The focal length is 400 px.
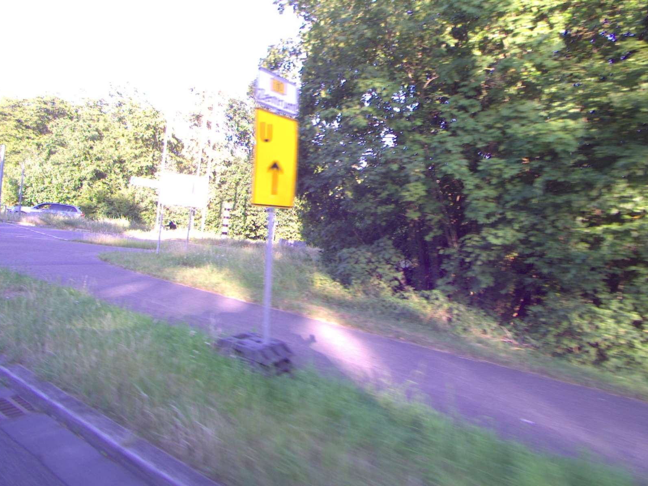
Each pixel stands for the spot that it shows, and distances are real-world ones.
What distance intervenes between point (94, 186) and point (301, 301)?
47.5 metres

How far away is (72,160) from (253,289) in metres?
47.6

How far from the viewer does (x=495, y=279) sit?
26.9ft

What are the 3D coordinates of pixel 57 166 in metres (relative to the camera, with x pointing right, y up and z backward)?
(-32.82, 9.06, -51.53)

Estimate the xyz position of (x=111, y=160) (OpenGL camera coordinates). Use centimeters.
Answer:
(-2536, 939, -4965)

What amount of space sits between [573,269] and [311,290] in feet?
17.5

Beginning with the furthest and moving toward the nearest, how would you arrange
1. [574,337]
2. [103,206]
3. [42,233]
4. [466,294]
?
1. [103,206]
2. [42,233]
3. [466,294]
4. [574,337]

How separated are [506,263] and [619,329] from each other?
134 inches

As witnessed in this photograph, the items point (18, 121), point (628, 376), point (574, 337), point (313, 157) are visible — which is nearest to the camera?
point (628, 376)

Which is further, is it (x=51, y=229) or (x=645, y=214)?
(x=51, y=229)

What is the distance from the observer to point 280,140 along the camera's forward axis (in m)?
4.05

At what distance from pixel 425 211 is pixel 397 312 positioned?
2.15m

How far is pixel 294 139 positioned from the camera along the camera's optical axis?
165 inches

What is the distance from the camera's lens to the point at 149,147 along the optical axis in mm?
56256

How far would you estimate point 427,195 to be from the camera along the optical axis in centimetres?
832

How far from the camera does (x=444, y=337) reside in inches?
267

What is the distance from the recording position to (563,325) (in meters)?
6.21

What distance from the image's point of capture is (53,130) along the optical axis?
53284 millimetres

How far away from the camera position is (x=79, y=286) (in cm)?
778

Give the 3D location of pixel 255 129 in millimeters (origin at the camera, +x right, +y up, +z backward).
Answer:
(-635, 1020, -3802)

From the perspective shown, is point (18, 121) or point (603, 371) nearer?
point (603, 371)

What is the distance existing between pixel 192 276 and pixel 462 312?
21.9 feet

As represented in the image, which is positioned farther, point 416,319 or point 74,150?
point 74,150
